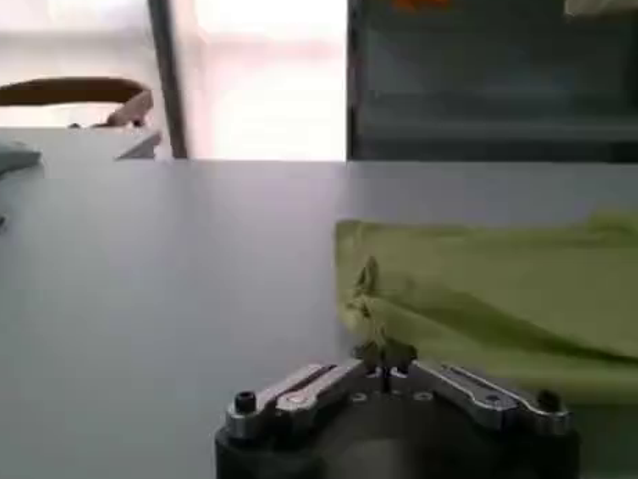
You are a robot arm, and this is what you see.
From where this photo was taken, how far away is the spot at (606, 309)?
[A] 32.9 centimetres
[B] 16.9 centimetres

[A]

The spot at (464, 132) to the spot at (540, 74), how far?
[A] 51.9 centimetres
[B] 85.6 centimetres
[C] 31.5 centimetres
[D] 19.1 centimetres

[A]

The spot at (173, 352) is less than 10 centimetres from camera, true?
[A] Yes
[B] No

[B]

